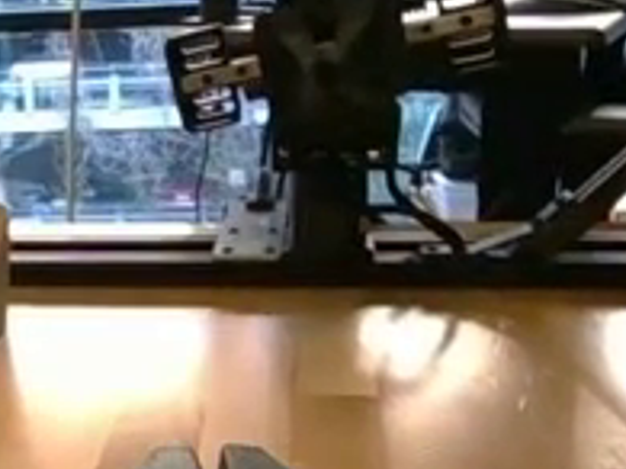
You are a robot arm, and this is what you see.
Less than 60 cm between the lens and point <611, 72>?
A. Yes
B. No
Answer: B. No
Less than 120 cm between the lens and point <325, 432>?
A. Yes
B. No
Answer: A. Yes
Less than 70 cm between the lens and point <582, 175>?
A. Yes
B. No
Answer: B. No
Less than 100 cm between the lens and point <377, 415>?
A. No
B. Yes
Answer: B. Yes
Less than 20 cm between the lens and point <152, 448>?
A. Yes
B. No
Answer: B. No
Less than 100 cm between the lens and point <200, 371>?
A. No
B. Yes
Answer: B. Yes
